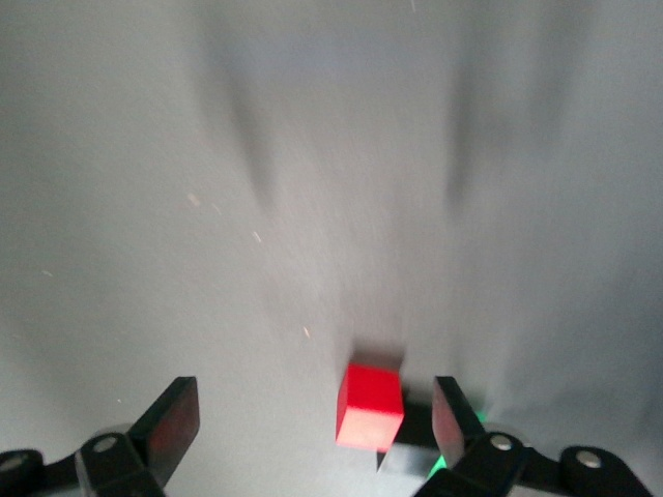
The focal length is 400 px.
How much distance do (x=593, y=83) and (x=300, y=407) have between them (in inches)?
9.78

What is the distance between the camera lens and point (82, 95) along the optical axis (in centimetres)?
17.8

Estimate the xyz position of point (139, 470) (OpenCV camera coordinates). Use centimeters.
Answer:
(-4.3, 4.9, 8.8)

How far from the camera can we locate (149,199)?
202 millimetres

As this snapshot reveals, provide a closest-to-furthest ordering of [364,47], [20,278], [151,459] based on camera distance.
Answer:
[151,459], [364,47], [20,278]

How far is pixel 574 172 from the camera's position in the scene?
18.6cm

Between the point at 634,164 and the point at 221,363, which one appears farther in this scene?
the point at 221,363

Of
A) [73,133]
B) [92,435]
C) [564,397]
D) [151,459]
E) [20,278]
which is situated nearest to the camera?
[151,459]

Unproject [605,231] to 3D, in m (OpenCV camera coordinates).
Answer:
(0.137, -0.009, 0.201)

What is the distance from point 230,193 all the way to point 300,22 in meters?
0.083

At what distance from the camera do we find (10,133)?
0.188m

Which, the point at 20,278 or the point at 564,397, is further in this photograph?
the point at 564,397

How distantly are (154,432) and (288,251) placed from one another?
0.114 meters

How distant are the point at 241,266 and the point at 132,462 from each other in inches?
5.19

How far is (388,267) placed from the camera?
21.7 cm

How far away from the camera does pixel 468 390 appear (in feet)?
0.860

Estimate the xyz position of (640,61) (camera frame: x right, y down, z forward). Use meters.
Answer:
(0.125, -0.077, 0.162)

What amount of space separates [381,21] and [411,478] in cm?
31.6

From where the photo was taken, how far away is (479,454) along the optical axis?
3.93 inches

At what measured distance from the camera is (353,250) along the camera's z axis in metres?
0.212

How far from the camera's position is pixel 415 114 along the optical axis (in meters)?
0.176

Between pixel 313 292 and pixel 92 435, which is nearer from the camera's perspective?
pixel 313 292

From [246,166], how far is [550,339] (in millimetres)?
200
